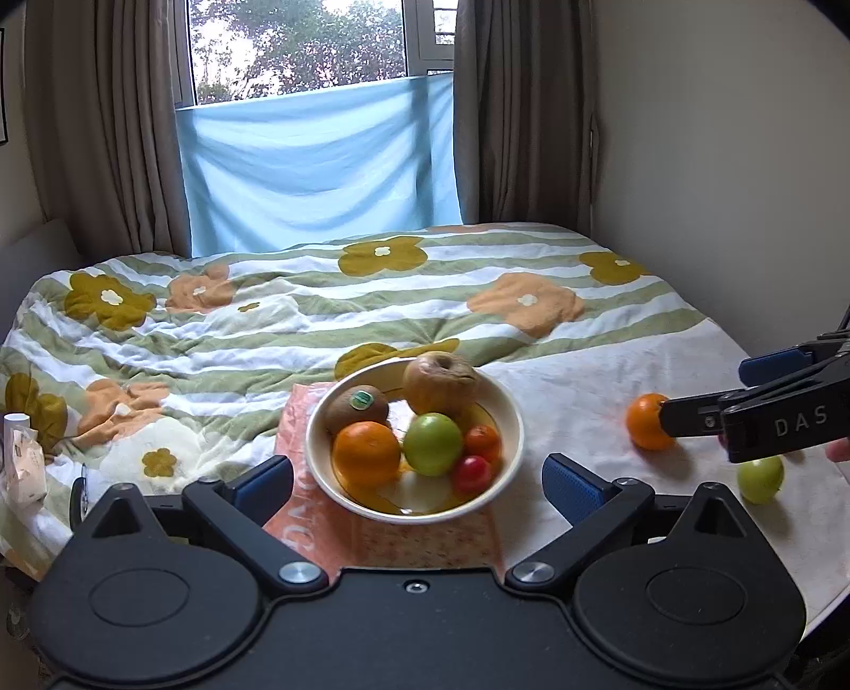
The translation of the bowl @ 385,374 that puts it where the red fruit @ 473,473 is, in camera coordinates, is 0.080 metres right, 0.078 metres down and 0.115 metres back.
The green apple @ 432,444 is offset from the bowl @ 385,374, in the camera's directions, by 0.046 metres right, 0.055 metres down and 0.109 metres back.
